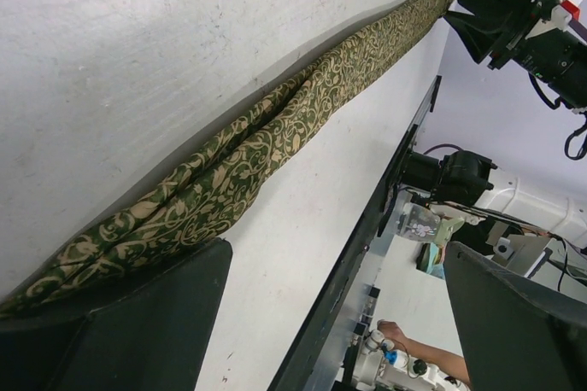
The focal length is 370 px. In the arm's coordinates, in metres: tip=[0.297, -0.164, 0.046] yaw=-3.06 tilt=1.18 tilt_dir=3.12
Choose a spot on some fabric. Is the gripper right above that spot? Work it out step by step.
Fabric: pixel (201, 198)
Going straight down, the gripper lands at: (238, 210)
Gap right in the picture ≈ -0.019 m
Gap up in the picture ≈ 0.041 m
Picture right, in the arm's axes = (cos(yaw), sin(yaw)) = (cos(-3.06), sin(-3.06)) = (-0.997, -0.082)
Picture up, in the arm's axes = (-sin(yaw), cos(yaw)) = (0.082, -0.997)
Move = gap right × picture right + gap up × picture up = -0.019 × (-0.997, -0.082) + 0.041 × (0.082, -0.997) = (0.022, -0.039) m
New position = tip + move = (0.297, -0.164) + (0.022, -0.039) = (0.319, -0.203) m
Length of the move = √(0.022² + (-0.039)²) = 0.045 m
Lined up (within 0.02 m)? 0.045 ≥ 0.02, so no
